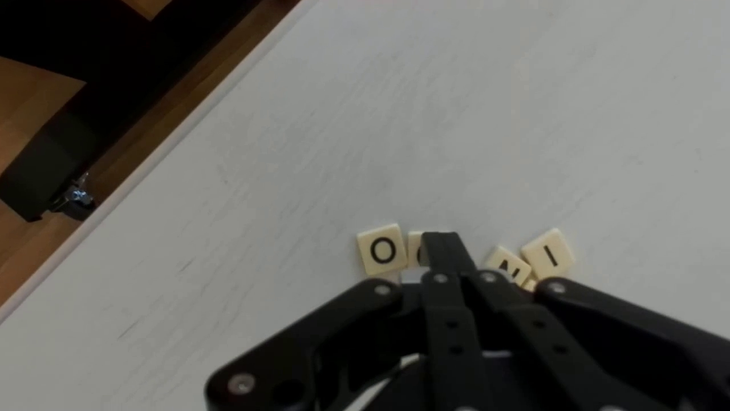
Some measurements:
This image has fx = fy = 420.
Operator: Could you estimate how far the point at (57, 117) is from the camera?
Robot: 604 mm
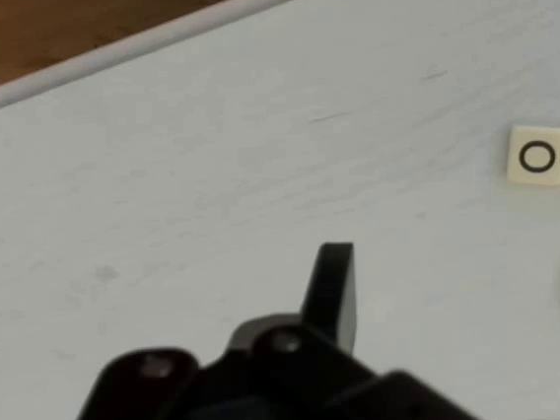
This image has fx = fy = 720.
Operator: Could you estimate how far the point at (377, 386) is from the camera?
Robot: 96 mm
